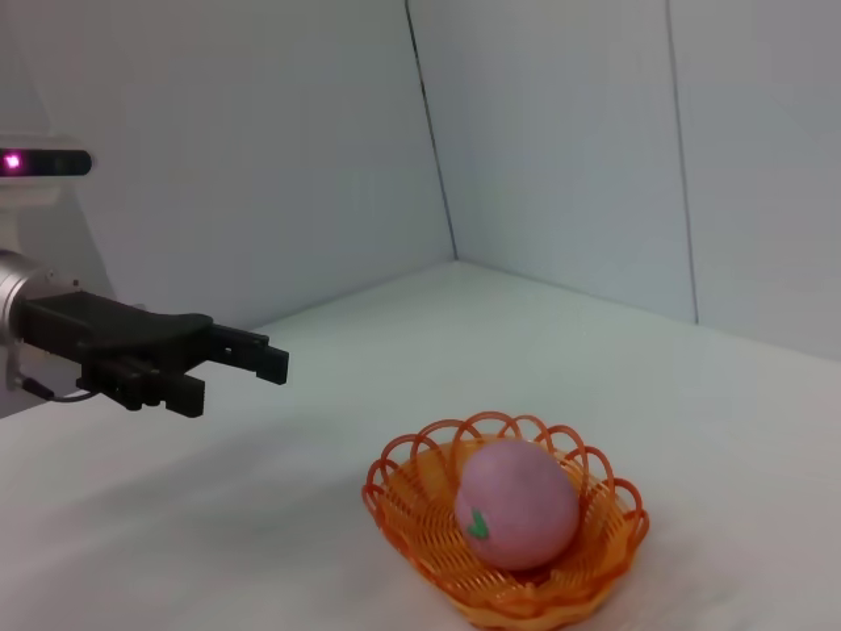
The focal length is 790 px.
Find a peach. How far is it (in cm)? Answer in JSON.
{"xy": [517, 500], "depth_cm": 39.0}
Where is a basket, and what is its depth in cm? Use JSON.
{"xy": [404, 505], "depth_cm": 46.7}
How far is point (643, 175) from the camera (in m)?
0.65
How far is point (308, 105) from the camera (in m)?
0.87
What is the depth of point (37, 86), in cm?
77.0
